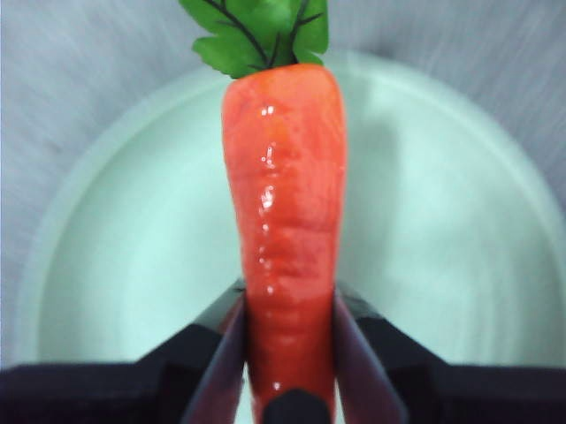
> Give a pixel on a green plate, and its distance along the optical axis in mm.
column 442, row 221, 167 millimeters
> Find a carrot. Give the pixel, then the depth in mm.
column 283, row 204, 106 millimeters
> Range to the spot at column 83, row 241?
Around 196 millimeters
